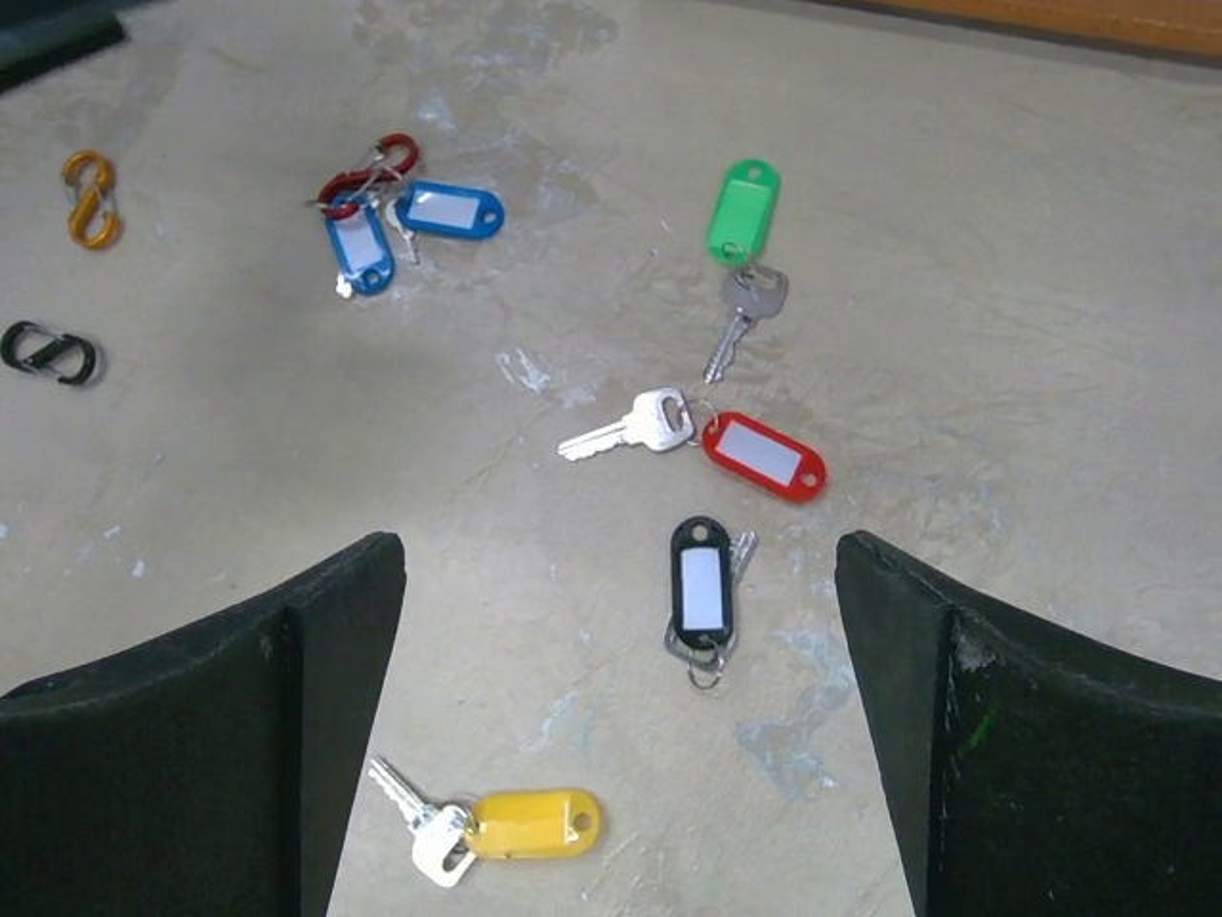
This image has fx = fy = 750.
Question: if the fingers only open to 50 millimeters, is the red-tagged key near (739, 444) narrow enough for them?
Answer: yep

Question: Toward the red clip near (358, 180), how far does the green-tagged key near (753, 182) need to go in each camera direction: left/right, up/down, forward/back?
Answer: left: 170 millimeters; up: 10 millimeters; forward: 22 millimeters

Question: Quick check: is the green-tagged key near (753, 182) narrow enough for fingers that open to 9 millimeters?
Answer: nope

